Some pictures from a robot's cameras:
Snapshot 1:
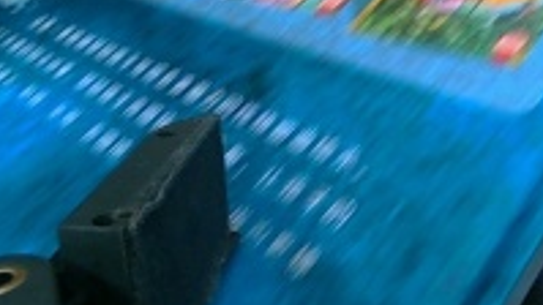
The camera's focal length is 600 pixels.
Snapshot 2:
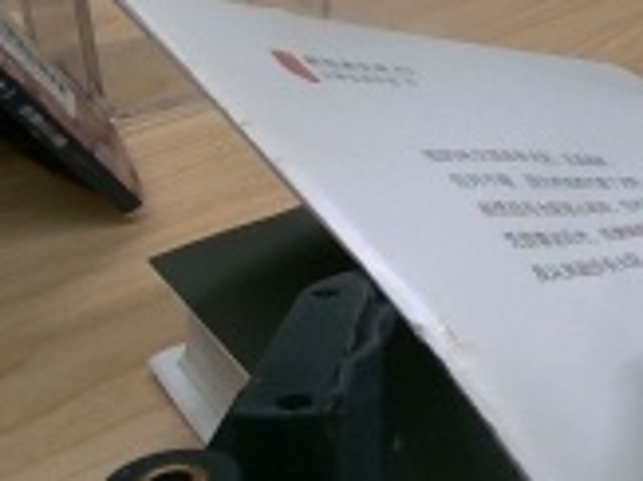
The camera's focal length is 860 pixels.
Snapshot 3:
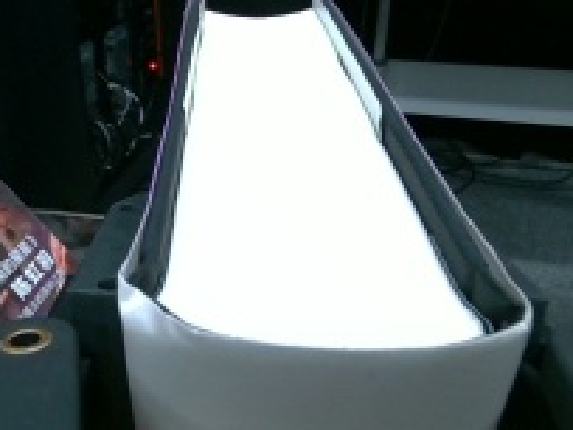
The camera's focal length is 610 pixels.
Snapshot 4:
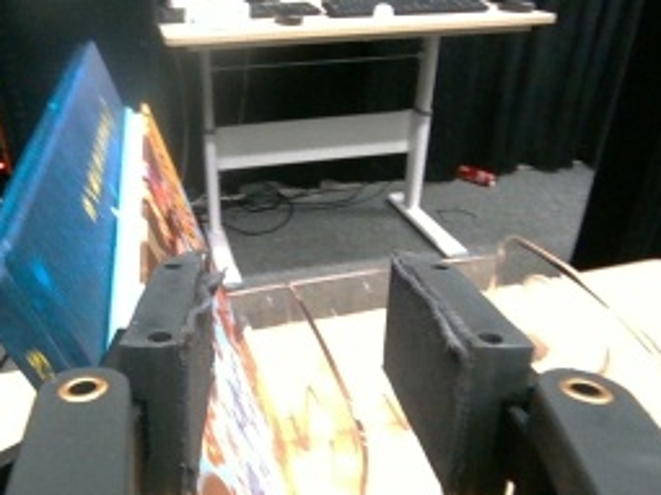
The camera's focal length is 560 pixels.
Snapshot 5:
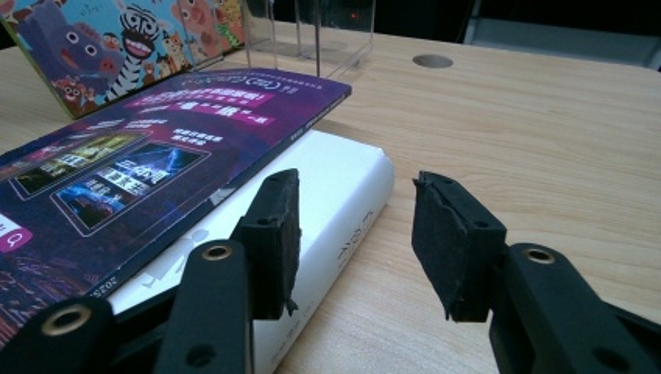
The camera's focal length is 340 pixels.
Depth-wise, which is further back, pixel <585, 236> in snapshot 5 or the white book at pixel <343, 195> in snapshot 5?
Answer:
pixel <585, 236> in snapshot 5
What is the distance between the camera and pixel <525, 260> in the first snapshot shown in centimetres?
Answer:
about 8 cm
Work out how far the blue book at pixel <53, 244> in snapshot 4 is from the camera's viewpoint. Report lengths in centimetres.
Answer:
about 12 cm
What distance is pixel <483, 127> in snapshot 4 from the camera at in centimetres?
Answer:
about 241 cm
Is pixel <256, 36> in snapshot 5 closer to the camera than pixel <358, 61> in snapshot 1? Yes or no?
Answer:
no
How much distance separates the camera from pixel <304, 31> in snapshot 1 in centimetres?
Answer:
about 15 cm
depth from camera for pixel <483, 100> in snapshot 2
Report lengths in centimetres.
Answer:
about 16 cm
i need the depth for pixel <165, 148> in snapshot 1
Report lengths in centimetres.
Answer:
about 9 cm
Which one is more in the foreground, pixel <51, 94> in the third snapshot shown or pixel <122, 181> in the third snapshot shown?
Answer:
pixel <51, 94> in the third snapshot shown
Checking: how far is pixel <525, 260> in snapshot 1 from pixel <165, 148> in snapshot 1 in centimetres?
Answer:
about 5 cm
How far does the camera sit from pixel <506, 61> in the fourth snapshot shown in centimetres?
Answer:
about 229 cm
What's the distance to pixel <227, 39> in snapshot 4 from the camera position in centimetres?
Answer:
about 131 cm
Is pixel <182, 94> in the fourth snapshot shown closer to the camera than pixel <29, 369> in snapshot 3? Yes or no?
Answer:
no
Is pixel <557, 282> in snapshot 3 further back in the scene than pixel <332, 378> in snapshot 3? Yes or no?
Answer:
yes
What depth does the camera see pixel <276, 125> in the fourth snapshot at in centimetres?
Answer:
about 189 cm
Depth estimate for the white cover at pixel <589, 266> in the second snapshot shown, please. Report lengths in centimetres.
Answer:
about 11 cm
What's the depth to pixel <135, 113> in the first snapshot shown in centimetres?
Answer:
about 15 cm
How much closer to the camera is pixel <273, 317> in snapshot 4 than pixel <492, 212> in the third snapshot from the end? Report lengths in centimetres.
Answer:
138 cm
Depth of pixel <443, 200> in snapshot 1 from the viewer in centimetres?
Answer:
about 9 cm
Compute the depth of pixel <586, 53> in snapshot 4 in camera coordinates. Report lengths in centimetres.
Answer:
about 243 cm
